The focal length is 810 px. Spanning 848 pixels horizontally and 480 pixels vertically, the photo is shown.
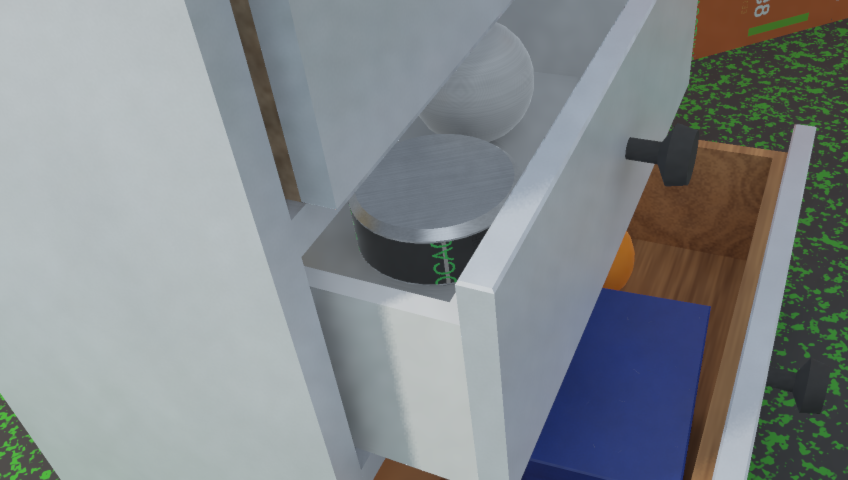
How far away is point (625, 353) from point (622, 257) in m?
0.13

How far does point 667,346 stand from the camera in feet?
1.27

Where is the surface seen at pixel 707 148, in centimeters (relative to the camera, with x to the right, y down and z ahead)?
(17.8, -5.7, 50.8)

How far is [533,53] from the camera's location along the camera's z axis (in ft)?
1.70

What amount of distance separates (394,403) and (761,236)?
25.4 cm

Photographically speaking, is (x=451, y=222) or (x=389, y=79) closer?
(x=389, y=79)

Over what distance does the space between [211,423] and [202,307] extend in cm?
7.3

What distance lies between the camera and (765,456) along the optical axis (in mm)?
453

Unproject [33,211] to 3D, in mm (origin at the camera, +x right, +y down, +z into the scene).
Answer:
(-128, -9, 265)

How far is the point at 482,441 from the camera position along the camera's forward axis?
0.903 feet

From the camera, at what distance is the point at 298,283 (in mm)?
243

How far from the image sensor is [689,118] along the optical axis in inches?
28.22

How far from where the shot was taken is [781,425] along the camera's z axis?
0.47m

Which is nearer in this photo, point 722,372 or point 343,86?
point 343,86

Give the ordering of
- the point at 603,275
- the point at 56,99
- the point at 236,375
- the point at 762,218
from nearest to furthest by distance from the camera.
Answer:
1. the point at 56,99
2. the point at 236,375
3. the point at 603,275
4. the point at 762,218

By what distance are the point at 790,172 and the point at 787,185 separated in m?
0.01

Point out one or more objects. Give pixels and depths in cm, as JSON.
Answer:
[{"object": "can", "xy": [431, 206], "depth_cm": 37.2}]

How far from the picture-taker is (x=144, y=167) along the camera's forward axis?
0.22 meters
